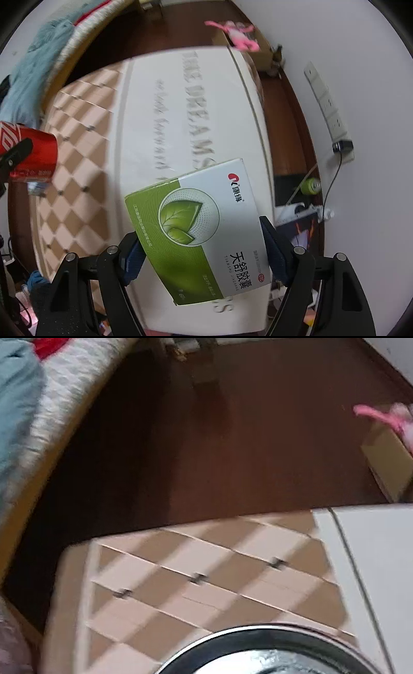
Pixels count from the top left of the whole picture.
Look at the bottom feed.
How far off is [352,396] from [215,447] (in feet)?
2.211

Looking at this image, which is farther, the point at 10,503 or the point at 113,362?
the point at 113,362

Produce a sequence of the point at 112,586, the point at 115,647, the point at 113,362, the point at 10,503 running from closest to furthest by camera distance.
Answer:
the point at 115,647
the point at 112,586
the point at 10,503
the point at 113,362

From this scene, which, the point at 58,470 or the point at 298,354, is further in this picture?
the point at 298,354

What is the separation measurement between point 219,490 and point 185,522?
163 millimetres

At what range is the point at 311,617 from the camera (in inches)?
13.36

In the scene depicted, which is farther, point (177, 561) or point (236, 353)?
point (236, 353)

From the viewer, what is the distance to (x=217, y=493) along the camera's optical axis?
4.045 ft

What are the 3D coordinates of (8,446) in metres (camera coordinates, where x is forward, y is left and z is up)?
(0.662, 0.369, 0.128)

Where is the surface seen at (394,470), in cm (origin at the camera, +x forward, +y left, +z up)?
(93.6, -47.6, 11.0)

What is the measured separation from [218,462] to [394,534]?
99.4 cm

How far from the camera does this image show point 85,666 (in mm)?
350

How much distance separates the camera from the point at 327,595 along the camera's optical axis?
0.353 m

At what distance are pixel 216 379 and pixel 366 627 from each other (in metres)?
1.811

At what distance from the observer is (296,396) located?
5.499 ft

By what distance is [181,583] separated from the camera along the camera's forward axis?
1.321ft

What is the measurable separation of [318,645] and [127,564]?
385 mm

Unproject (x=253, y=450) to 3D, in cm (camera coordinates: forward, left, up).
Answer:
(138.7, -16.2, 20.1)

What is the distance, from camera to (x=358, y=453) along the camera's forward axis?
1279mm

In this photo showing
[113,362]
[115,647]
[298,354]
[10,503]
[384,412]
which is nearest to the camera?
[115,647]

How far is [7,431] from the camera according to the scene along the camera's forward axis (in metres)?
0.692

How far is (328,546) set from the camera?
1.311 ft

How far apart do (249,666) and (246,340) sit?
259.1 centimetres
